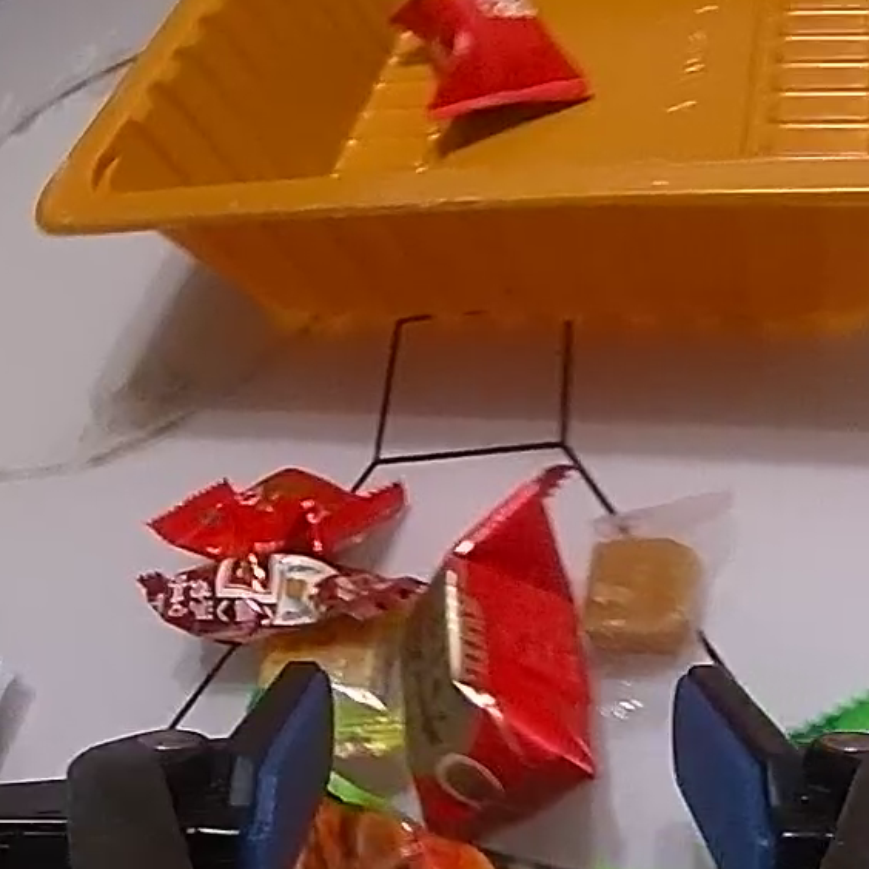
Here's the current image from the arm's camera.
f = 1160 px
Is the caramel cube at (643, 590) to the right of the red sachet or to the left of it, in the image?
Right
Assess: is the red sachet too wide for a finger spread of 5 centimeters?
No
